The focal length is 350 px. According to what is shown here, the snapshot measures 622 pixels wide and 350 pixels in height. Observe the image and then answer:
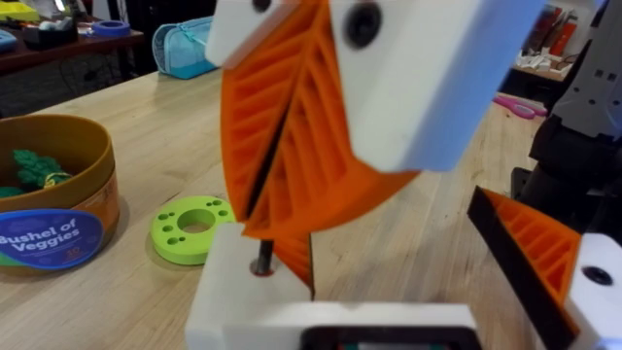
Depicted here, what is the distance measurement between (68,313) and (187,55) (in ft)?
1.76

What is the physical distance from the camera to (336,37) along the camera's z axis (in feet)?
0.31

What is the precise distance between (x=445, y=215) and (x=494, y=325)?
5.86 inches

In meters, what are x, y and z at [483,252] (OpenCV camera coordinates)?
(0.194, 0.081, 0.391)

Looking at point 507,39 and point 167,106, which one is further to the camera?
point 167,106

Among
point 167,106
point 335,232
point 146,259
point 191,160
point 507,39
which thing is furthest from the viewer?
point 167,106

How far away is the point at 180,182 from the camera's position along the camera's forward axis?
43.4 cm

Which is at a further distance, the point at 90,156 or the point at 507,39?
the point at 90,156

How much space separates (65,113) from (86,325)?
396 mm

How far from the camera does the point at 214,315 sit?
4.23 inches

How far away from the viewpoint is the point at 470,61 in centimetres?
7.8

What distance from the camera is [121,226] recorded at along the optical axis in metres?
0.37

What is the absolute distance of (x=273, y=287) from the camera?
11.9cm

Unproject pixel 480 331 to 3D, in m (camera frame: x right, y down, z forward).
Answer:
(0.151, 0.133, 0.310)

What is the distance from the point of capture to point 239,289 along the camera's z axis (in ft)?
0.39

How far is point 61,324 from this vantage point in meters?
0.28

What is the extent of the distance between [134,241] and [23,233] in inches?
3.79

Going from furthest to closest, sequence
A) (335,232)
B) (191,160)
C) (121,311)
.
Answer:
(191,160)
(335,232)
(121,311)

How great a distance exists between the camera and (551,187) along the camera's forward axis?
0.41 m

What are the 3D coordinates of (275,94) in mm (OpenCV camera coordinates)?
(-11, -29, 124)

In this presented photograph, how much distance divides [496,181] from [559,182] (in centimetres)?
11.1

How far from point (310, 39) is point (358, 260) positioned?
289 millimetres

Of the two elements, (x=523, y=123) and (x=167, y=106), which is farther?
(x=523, y=123)
